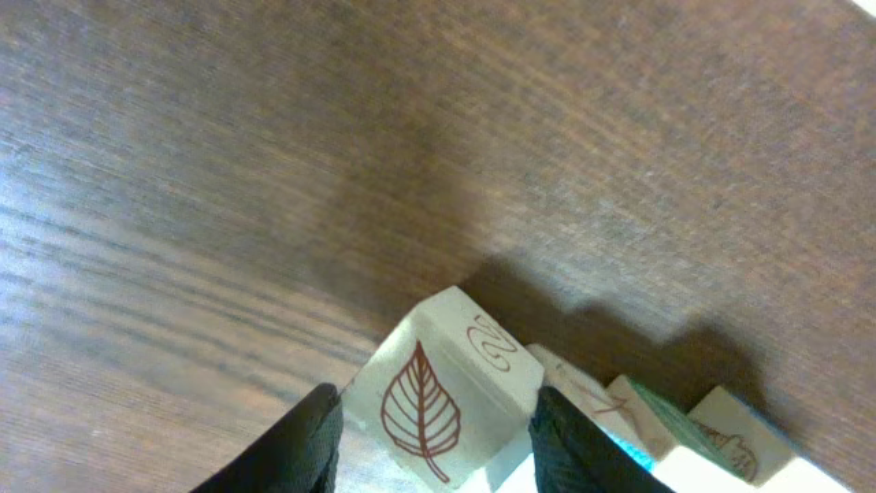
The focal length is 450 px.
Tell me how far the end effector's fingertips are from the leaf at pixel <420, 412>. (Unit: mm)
~5 millimetres
